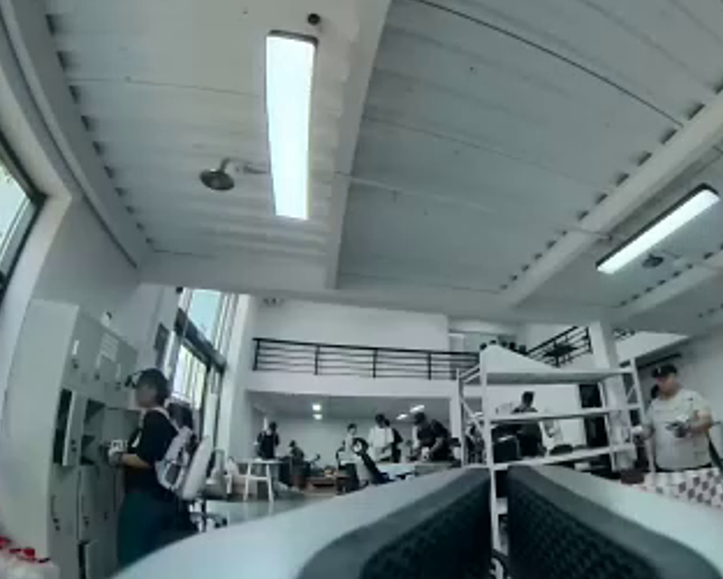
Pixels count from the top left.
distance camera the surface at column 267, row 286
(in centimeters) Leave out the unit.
351.1
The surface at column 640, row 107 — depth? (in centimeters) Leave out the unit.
145.4
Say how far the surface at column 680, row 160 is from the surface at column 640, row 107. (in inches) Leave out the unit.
18.3
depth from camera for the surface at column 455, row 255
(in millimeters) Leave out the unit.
3188
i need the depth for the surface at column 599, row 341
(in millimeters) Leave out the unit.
3792
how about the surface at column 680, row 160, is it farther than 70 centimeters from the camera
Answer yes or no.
yes
